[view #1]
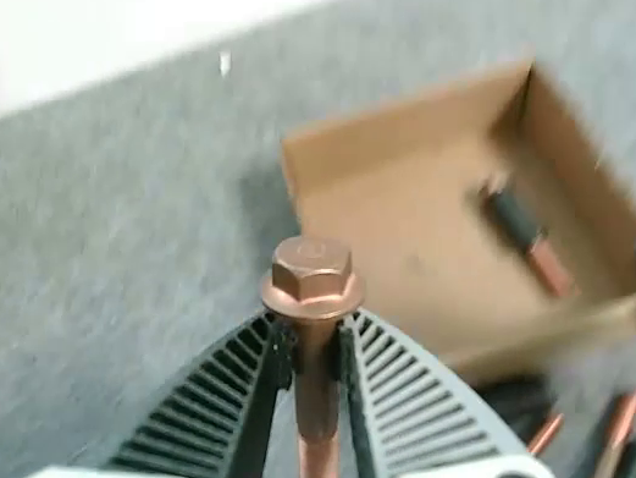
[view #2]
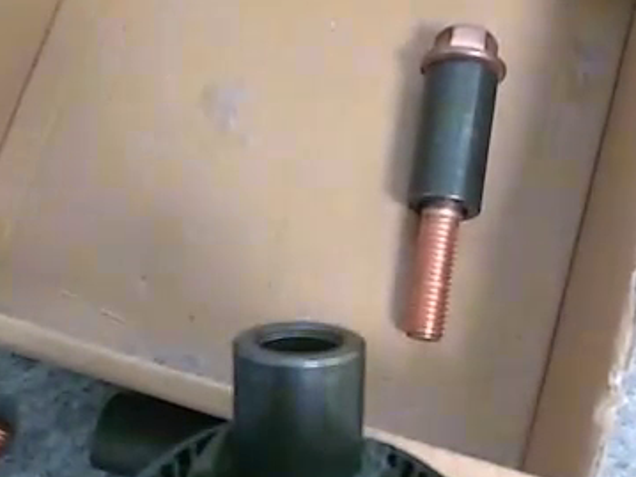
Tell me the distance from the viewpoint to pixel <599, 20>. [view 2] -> 8 inches
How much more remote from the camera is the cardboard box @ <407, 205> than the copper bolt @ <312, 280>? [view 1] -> 9 inches
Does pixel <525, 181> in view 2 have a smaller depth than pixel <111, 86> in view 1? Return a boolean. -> true
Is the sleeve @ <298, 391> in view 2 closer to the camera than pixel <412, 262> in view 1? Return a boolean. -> true
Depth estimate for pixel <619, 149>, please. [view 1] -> 13 inches
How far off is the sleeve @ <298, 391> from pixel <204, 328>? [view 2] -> 4 inches
